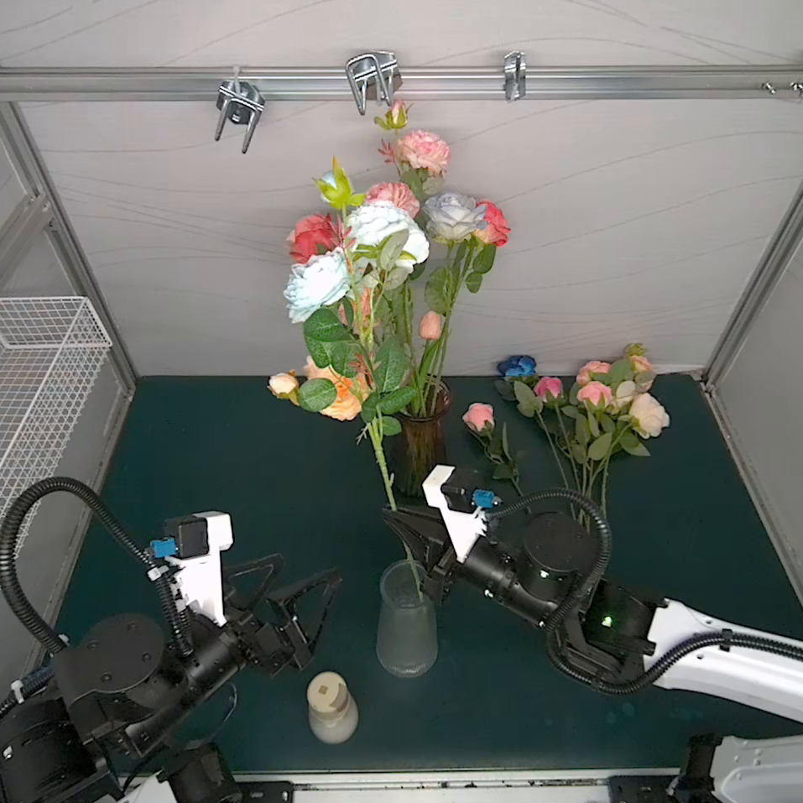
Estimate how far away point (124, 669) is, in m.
0.413
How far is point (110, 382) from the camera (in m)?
1.246
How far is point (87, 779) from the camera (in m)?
0.434
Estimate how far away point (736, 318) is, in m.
1.161
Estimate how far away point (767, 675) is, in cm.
47.6
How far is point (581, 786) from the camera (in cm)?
78.5
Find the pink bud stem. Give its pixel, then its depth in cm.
(429, 323), 90.2 cm
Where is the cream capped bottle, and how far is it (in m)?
(334, 711), 0.736 m
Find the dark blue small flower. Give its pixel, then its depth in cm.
(516, 365), 120.2 cm
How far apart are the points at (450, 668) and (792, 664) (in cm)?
48.8
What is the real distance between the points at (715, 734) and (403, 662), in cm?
39.4
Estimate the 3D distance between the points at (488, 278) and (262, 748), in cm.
74.9
